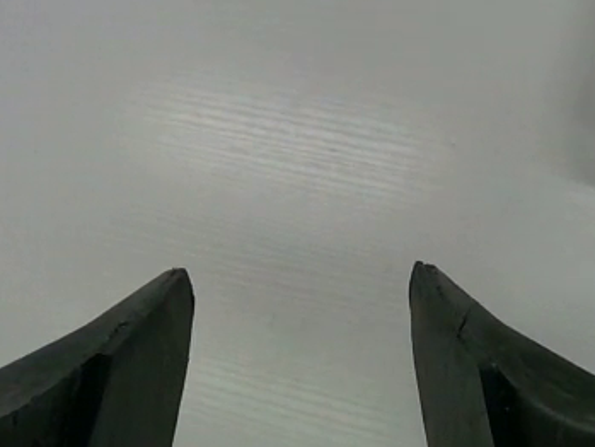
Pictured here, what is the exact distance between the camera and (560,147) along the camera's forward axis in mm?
294

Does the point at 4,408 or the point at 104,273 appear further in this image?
the point at 104,273

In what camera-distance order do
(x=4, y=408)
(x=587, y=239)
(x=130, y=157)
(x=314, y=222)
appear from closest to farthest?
(x=4, y=408) < (x=587, y=239) < (x=314, y=222) < (x=130, y=157)

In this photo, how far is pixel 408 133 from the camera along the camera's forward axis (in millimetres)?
315

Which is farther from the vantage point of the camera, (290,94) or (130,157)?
(130,157)

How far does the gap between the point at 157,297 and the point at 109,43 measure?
279 millimetres

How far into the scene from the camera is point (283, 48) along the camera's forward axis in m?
0.335

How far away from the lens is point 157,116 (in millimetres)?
358

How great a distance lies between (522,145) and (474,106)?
2.8 centimetres

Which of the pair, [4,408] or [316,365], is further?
[316,365]

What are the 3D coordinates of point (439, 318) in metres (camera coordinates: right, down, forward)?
(0.024, 0.016, 0.114)

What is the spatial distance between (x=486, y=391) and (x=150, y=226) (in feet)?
0.967

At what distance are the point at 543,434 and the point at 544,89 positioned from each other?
258 mm

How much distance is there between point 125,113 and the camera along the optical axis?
0.364 m

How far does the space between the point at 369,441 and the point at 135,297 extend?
231 mm

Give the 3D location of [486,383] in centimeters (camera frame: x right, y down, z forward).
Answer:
(2.4, 2.0, 8.5)

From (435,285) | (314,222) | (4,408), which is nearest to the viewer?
(4,408)

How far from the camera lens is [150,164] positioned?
36.0 centimetres

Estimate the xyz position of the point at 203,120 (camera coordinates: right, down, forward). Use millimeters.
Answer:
(-48, -53, 349)

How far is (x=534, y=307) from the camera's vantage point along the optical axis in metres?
0.299

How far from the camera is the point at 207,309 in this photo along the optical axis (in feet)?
1.149

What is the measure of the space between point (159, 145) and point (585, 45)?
21.5 centimetres

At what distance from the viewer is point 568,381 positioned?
0.084 m
